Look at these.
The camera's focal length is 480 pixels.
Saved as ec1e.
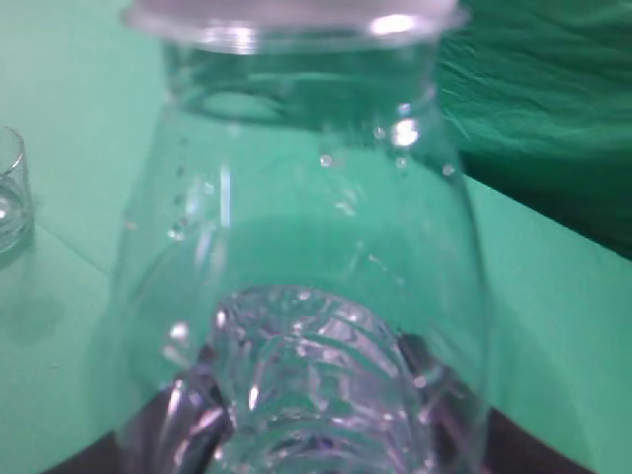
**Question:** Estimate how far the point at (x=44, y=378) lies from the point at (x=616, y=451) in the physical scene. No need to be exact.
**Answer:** 0.41 m

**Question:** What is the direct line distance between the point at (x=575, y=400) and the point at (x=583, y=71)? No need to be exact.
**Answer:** 0.31 m

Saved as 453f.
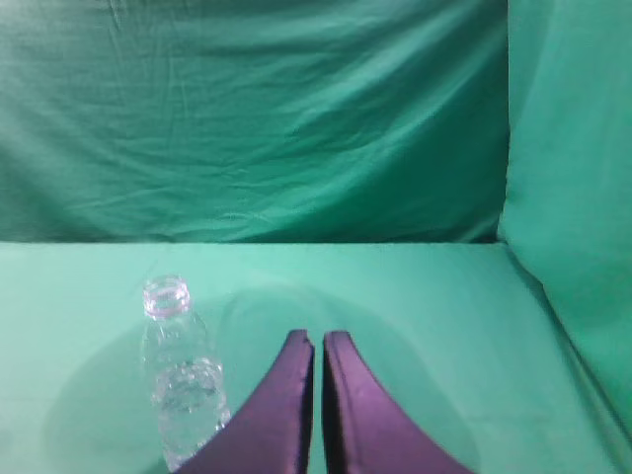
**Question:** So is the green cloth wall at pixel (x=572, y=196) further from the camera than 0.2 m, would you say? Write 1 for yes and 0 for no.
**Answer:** 1

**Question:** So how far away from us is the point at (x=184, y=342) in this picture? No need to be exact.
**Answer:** 0.37 m

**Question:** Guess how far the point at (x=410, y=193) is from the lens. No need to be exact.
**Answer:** 0.75 m

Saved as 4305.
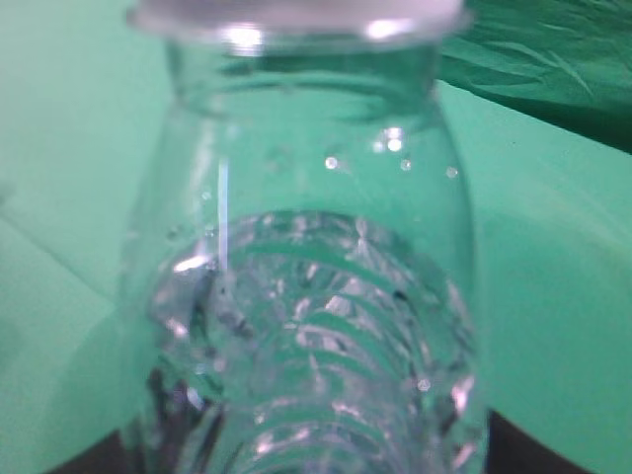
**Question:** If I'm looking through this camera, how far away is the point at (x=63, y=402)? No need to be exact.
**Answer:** 0.22 m

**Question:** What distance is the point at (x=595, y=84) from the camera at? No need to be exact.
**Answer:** 0.41 m

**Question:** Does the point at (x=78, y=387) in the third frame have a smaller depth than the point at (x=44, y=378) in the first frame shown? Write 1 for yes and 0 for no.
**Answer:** 1

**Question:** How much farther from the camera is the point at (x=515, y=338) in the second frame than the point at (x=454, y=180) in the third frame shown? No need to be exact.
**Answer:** 0.17 m

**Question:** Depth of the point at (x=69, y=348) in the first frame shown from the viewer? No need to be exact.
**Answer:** 0.34 m

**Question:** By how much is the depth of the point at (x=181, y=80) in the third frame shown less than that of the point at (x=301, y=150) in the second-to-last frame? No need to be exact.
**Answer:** 0.34 m

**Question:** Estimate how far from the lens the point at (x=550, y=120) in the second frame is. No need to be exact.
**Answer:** 0.53 m

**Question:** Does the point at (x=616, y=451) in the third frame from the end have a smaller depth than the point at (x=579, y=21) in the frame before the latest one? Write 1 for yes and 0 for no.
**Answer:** 1

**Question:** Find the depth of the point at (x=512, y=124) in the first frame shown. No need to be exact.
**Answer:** 0.54 m

